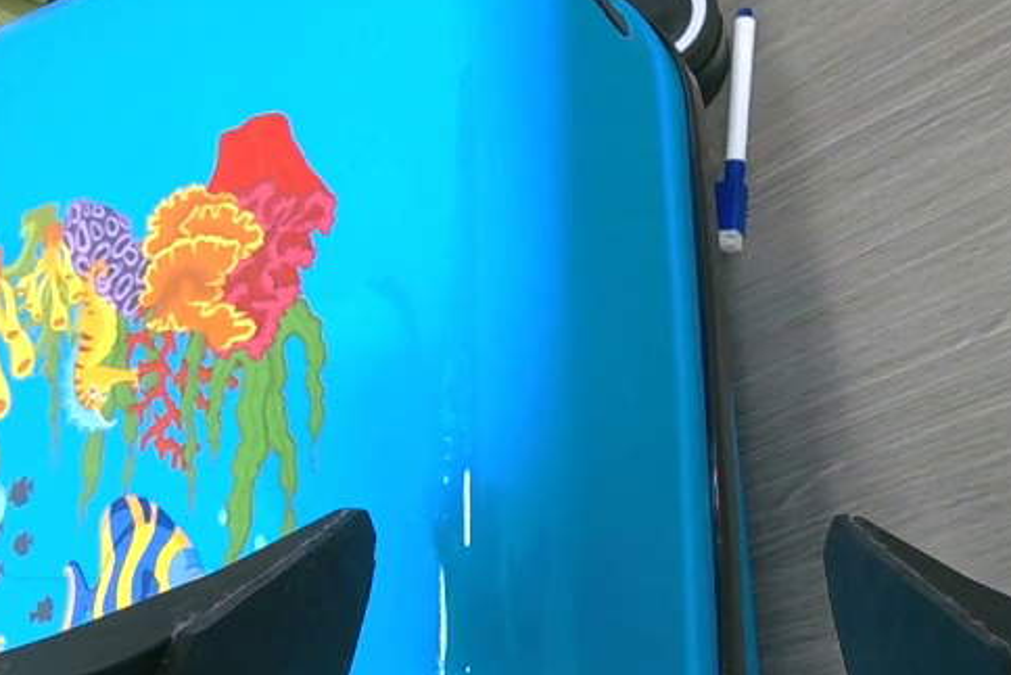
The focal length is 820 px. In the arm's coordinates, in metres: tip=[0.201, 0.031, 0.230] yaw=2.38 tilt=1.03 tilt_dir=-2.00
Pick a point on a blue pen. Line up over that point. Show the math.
Blue pen: pixel (734, 195)
Spot straight below the gripper: (851, 502)
Offset right in the image ≈ -0.046 m
Offset up in the image ≈ 0.135 m
Image right, in the arm's axes = (cos(yaw), sin(yaw)) = (cos(2.38), sin(2.38)) = (-0.724, 0.690)
Image up, in the arm's axes = (-sin(yaw), cos(yaw)) = (-0.690, -0.724)
Move = offset right × image right + offset up × image up = -0.046 × (-0.724, 0.690) + 0.135 × (-0.690, -0.724) = (-0.060, -0.129) m
New position = tip + move = (0.201, 0.031) + (-0.060, -0.129) = (0.141, -0.098) m
Length of the move = √((-0.060)² + (-0.129)²) = 0.142 m
Lined up before the move (within 0.02 m)? 0.142 ≥ 0.02, so no
